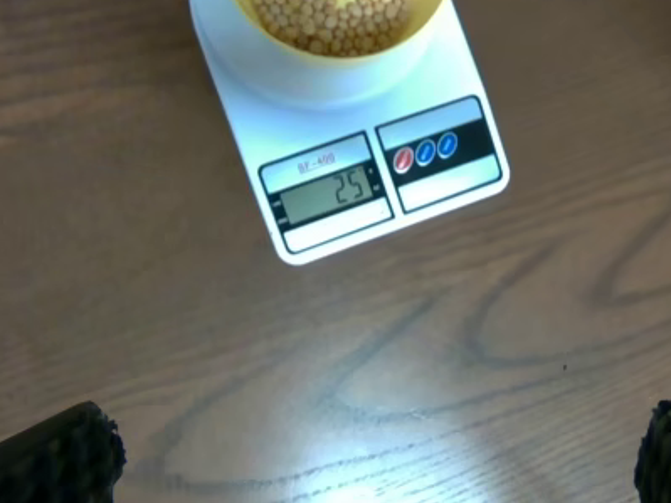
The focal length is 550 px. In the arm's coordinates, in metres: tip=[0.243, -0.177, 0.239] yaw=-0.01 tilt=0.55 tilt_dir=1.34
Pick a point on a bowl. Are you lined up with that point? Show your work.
Bowl: at (426, 4)
Going straight down, the gripper lands at: (330, 335)
Offset right in the image: about 0.046 m
Offset up in the image: about 0.182 m
Image right, in the arm's axes = (cos(yaw), sin(yaw)) = (cos(-0.01), sin(-0.01)) = (1.000, -0.010)
Image up, in the arm's axes = (-sin(yaw), cos(yaw)) = (0.010, 1.000)
Move = offset right * image right + offset up * image up = 0.046 * (1.000, -0.010) + 0.182 * (0.010, 1.000) = (0.048, 0.182) m
Target = tip + move = (0.243, -0.177) + (0.048, 0.182) = (0.291, 0.005) m
Length of the move = sqrt(0.048^2 + 0.182^2) = 0.188 m
Lined up (within 0.02 m)? 0.188 >= 0.02, so no
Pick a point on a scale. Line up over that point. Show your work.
Scale: at (370, 148)
Going straight down, the gripper lands at: (330, 335)
Offset right in the image: about 0.022 m
Offset up in the image: about 0.113 m
Image right, in the arm's axes = (cos(yaw), sin(yaw)) = (cos(-0.01), sin(-0.01)) = (1.000, -0.010)
Image up, in the arm's axes = (-sin(yaw), cos(yaw)) = (0.010, 1.000)
Move = offset right * image right + offset up * image up = 0.022 * (1.000, -0.010) + 0.113 * (0.010, 1.000) = (0.023, 0.113) m
Target = tip + move = (0.243, -0.177) + (0.023, 0.113) = (0.266, -0.064) m
Length of the move = sqrt(0.023^2 + 0.113^2) = 0.115 m
Lined up to begin with (within 0.02 m)? 0.115 >= 0.02, so no
